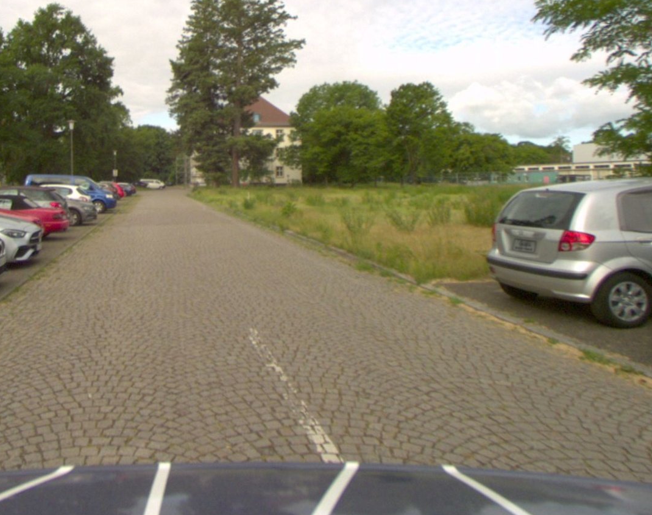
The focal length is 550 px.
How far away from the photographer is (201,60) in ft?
213

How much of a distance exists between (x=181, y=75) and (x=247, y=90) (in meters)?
9.78

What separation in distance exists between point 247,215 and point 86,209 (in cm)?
810

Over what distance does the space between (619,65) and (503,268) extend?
5.40m

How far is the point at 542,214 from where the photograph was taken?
24.9 feet

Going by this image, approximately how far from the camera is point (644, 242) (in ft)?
22.0

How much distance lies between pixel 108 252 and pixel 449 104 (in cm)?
5488

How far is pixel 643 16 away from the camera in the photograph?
10431 millimetres

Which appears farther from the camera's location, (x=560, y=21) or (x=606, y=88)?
(x=560, y=21)

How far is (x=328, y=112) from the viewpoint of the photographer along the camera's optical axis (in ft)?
250

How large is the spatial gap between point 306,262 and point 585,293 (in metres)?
6.15

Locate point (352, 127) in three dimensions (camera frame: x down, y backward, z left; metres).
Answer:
(-16.41, -72.71, -2.61)

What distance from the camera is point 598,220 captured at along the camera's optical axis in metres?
6.66

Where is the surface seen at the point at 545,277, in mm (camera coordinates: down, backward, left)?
(163, -6838, -2146)

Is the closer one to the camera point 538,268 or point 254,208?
point 538,268

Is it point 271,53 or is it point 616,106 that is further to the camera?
point 271,53

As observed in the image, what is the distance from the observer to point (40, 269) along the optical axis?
9.86m

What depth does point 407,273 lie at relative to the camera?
1025cm

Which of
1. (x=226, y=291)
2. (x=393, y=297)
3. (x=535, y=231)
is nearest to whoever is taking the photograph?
(x=535, y=231)

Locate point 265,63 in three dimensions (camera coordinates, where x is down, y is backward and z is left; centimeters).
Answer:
(-2269, -6380, 730)

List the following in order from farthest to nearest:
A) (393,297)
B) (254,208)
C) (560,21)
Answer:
(254,208)
(560,21)
(393,297)

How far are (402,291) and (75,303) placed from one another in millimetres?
5116

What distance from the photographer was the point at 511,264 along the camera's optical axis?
7161 mm
